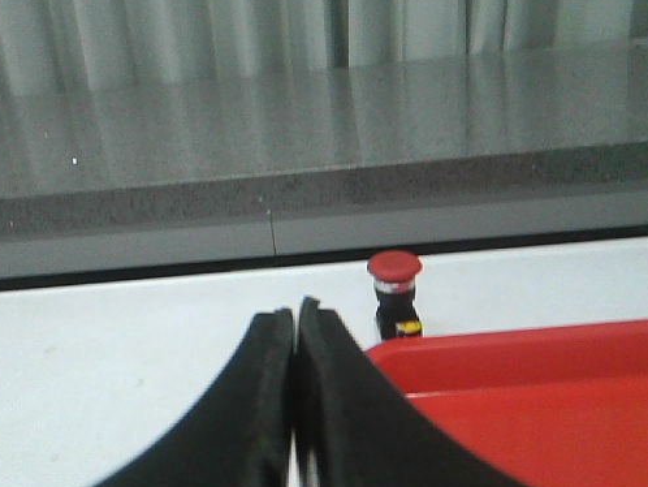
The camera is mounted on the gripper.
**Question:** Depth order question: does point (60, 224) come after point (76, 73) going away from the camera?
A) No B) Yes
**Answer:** A

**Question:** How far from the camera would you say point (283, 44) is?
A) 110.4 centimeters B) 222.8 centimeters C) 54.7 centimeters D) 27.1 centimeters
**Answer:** A

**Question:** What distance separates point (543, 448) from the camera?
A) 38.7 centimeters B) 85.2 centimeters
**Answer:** A

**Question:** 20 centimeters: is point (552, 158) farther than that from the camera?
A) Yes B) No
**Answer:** A

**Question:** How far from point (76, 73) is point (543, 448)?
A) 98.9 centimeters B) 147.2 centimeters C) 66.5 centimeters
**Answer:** A

